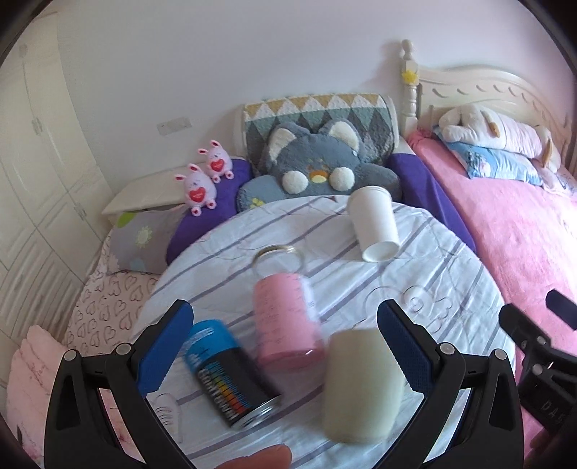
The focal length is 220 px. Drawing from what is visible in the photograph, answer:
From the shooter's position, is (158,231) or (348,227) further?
(158,231)

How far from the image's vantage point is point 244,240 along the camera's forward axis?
370mm

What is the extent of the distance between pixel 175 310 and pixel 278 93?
1.154 metres

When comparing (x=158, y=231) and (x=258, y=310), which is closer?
(x=258, y=310)

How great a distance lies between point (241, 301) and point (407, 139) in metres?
1.095

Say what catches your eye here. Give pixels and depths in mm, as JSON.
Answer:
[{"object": "pink sleeve", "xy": [284, 318], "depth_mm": 199}, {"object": "striped white quilt", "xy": [426, 274], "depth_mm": 263}, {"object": "cream cup", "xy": [360, 386], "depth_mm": 140}, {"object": "white paper cup", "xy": [375, 224], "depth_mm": 280}, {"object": "grey cat cushion", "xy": [317, 169], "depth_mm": 810}]

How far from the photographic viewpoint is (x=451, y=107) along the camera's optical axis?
0.760 metres

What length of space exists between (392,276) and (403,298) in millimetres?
37

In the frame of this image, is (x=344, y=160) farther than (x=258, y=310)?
Yes

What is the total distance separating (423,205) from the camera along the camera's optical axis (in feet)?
1.884

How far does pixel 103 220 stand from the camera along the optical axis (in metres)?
1.484

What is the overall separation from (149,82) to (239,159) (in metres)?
0.840

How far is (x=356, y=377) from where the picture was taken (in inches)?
5.75

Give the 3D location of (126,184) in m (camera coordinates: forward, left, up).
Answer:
(1.502, 1.325, 0.447)

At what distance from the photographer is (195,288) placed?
1.025 ft

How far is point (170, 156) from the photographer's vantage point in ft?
4.246

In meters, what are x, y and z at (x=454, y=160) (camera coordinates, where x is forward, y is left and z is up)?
(0.719, -0.751, 0.336)

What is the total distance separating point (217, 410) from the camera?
143 mm
